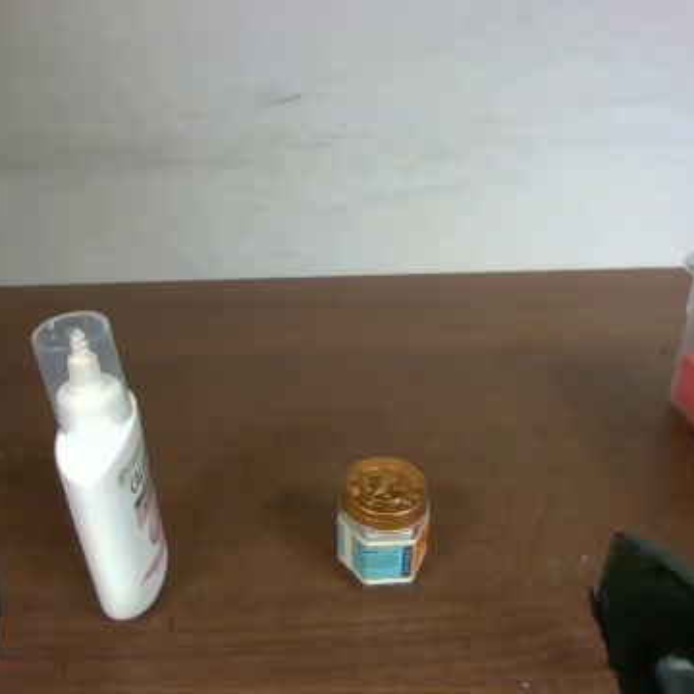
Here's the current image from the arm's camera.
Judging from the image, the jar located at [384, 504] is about 6 cm long.
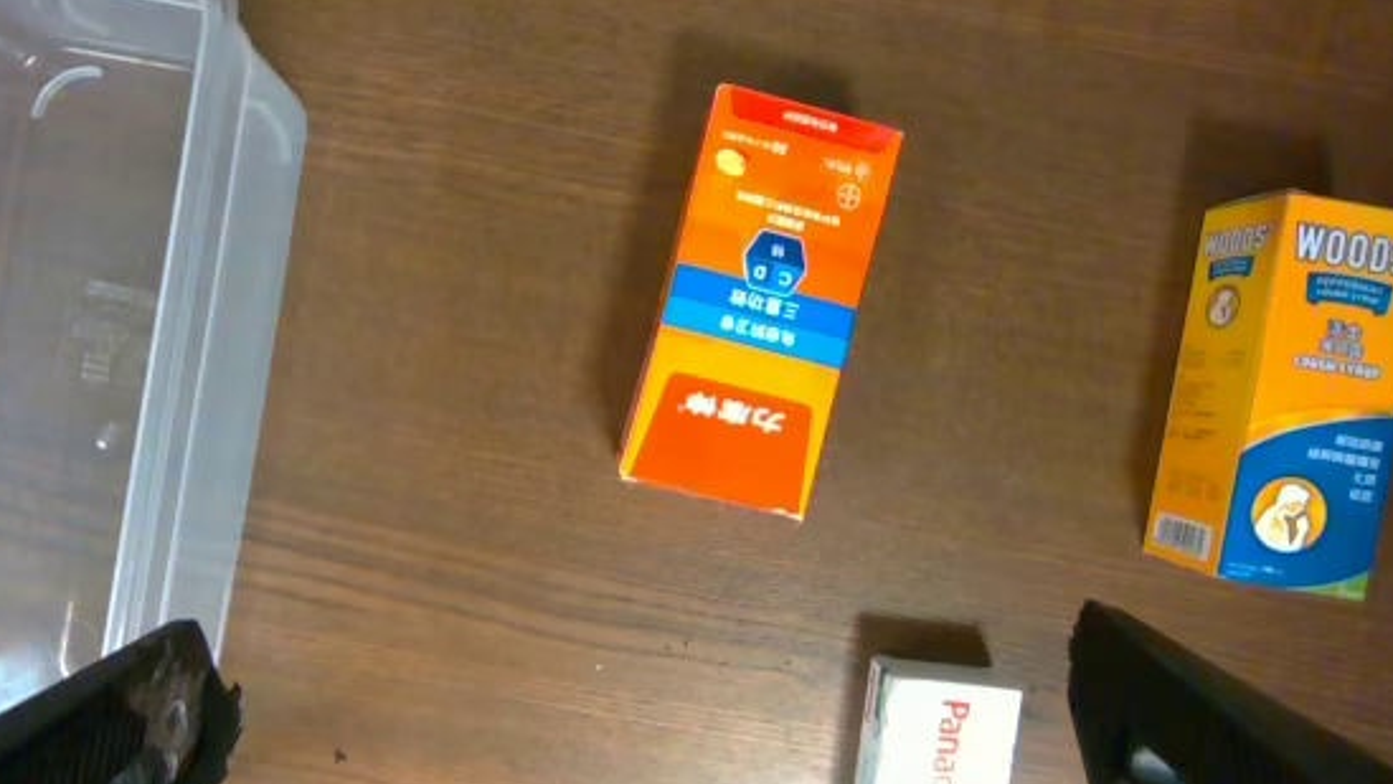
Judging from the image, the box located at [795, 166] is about 14 cm long.
